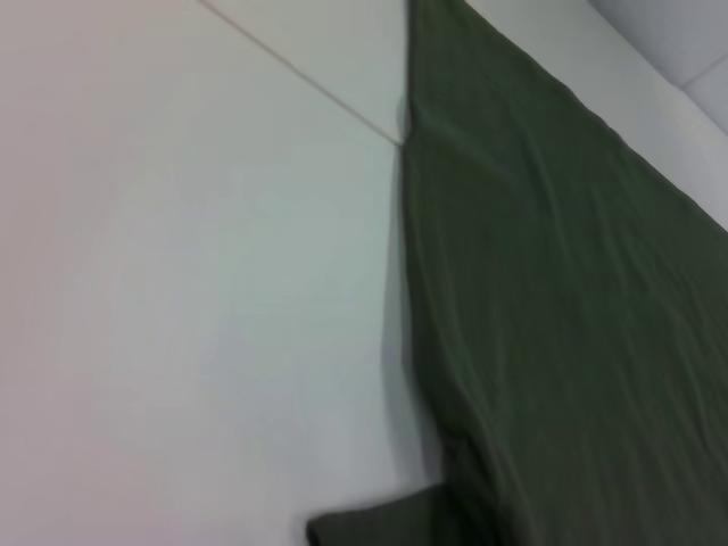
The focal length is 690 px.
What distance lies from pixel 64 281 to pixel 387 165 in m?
0.19

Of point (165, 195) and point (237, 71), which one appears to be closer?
point (165, 195)

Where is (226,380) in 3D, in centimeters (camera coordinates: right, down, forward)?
(-4.1, 3.3, 22.0)

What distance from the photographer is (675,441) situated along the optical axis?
1.304 ft

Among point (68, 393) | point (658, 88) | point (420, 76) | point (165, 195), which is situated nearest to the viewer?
point (68, 393)

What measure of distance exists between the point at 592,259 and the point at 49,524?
0.37 metres

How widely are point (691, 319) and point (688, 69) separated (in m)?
0.57

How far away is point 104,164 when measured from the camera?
9.14 inches

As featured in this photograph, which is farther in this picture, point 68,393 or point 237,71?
point 237,71

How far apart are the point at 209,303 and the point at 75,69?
0.10 meters

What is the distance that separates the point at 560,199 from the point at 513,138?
0.05 m

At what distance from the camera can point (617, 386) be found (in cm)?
38.7

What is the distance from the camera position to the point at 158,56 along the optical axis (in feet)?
0.92

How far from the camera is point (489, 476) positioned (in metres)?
0.25

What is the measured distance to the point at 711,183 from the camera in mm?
801

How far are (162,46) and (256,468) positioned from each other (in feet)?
0.58

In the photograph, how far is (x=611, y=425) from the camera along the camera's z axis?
0.36 metres

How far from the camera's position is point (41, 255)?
200 millimetres

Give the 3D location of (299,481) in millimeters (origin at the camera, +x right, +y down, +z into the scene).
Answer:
(-18, 64, 218)

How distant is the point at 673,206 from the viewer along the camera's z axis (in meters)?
0.64

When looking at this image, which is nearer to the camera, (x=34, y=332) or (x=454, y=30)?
(x=34, y=332)

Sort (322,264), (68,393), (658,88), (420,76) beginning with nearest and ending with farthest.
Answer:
(68,393), (322,264), (420,76), (658,88)

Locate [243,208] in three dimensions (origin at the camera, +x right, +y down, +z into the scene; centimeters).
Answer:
(-4.3, -2.7, 26.6)
